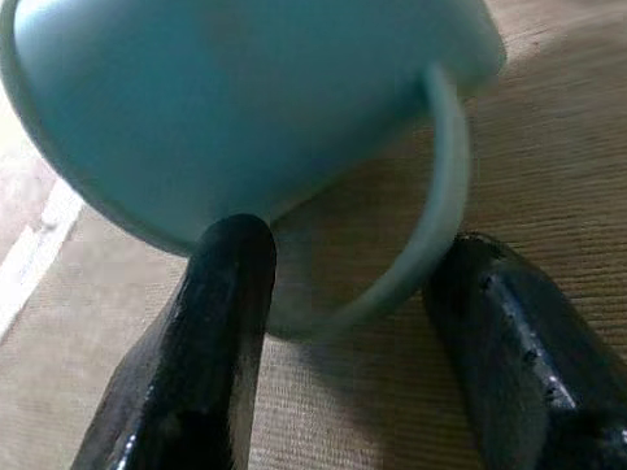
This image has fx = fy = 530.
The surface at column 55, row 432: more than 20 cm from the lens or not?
No.
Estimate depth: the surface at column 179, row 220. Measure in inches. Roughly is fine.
Depth: 4 in.
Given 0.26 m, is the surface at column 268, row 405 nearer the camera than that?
Yes.
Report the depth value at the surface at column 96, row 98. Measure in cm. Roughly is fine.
The camera is 10 cm from the surface at column 96, row 98.
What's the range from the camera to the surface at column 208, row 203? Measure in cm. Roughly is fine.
Approximately 11 cm.
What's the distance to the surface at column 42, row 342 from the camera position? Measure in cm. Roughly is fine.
Somewhere near 17 cm.
